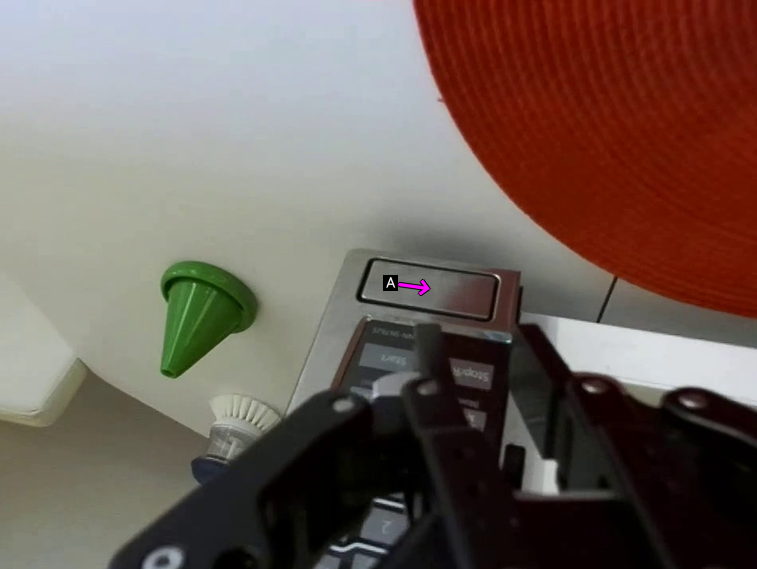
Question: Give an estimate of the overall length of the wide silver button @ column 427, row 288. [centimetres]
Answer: 6.4cm

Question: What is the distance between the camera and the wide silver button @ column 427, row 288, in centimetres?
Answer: 28.1cm

